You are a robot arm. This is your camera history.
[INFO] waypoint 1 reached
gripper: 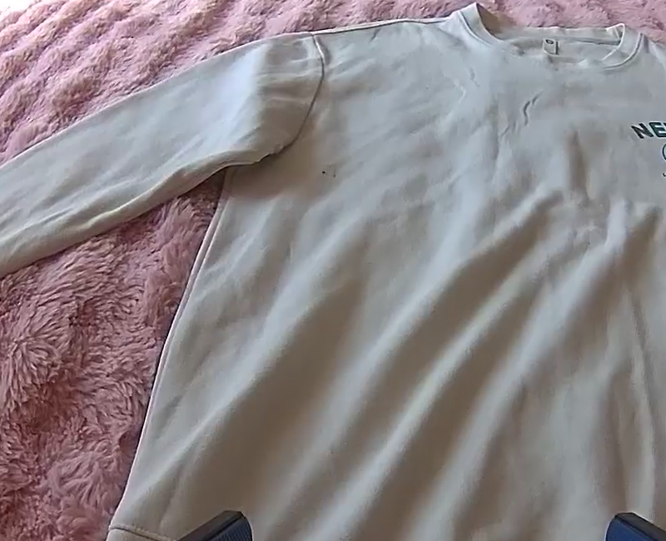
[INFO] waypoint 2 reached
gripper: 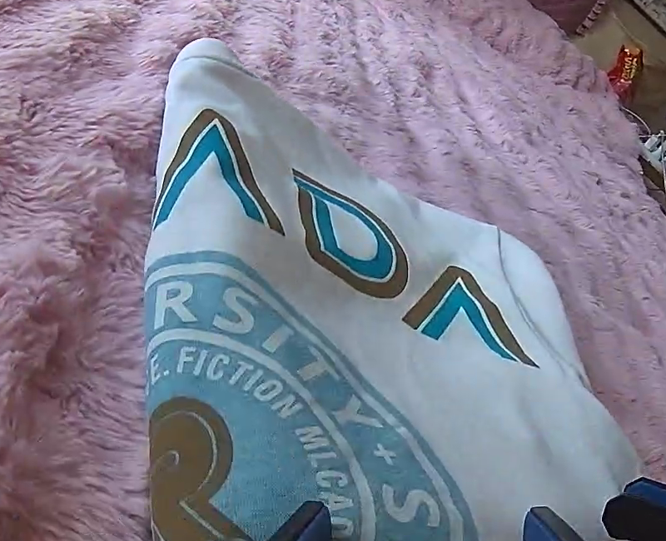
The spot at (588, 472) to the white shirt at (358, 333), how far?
12.2cm

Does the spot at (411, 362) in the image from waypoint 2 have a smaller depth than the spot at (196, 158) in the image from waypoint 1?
Yep

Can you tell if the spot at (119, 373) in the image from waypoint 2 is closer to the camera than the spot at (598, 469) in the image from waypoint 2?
Yep

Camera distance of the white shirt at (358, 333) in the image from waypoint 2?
25.1cm

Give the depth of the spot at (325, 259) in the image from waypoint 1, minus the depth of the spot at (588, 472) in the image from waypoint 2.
13.0cm

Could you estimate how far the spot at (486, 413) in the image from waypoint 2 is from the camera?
24.9cm

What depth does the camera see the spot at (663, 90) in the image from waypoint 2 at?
199.1cm

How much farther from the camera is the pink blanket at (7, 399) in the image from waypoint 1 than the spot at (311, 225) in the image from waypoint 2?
5.0cm

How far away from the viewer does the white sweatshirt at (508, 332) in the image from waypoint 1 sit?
32.9cm

